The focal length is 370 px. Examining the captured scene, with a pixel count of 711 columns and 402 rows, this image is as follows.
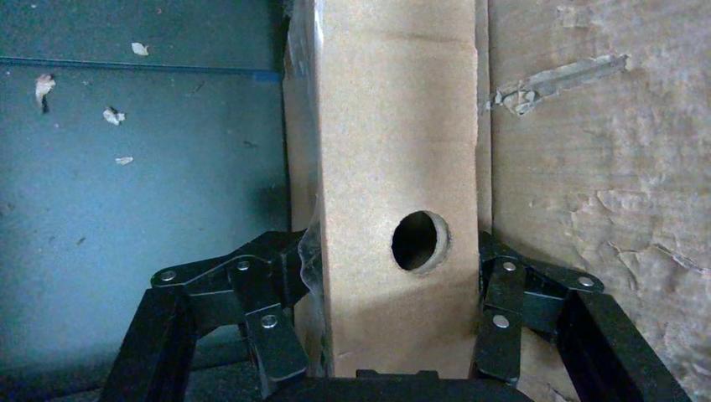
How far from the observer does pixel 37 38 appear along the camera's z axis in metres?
0.177

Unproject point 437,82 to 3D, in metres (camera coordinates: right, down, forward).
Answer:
(0.024, -0.037, 0.110)

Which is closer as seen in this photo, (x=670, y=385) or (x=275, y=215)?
(x=670, y=385)

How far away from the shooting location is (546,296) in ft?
0.357

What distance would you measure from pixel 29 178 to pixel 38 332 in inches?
3.39

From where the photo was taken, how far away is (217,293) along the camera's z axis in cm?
10.4

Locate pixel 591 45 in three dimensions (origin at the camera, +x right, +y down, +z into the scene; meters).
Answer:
(0.067, -0.046, 0.104)

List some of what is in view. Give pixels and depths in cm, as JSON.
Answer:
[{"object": "cardboard box", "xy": [394, 167], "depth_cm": 10.7}]

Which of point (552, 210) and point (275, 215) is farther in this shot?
point (275, 215)

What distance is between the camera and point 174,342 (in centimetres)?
8.8

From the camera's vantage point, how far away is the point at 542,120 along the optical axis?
0.121 metres

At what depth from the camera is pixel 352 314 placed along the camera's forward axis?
0.351 feet

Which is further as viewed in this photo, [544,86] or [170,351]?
[544,86]

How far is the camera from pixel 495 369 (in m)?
0.078

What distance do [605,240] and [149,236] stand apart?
223 mm

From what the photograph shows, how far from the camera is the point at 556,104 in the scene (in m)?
0.116
